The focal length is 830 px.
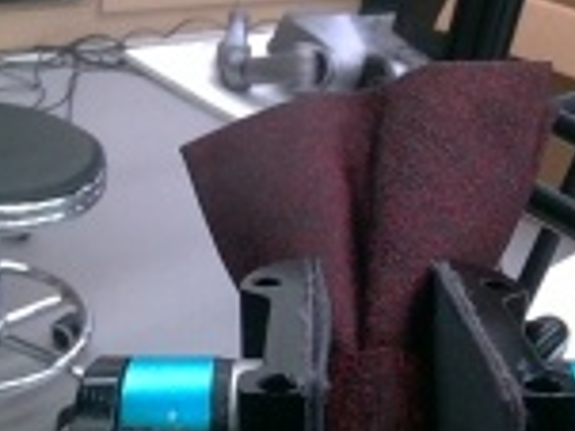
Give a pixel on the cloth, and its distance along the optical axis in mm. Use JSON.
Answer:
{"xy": [424, 158], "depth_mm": 124}

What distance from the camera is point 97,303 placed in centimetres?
154.7

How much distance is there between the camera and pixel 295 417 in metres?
0.077

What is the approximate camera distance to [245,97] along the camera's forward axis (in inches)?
98.24

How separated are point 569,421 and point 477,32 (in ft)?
4.201

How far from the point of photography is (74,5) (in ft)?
9.042

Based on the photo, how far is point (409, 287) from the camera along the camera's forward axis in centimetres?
11.8

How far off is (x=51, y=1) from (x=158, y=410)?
9.215ft

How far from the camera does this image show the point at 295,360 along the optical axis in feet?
0.270

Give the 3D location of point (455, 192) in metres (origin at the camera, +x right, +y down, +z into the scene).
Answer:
(0.025, -0.003, 0.123)

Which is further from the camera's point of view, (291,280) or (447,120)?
(447,120)

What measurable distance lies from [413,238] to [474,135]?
0.019m

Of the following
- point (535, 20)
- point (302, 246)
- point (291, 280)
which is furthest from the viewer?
point (535, 20)

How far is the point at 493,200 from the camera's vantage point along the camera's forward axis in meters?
0.124

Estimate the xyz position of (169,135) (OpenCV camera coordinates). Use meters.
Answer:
(-0.320, -0.213, 2.285)

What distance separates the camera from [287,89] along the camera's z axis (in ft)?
8.070

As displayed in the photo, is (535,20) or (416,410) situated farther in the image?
(535,20)
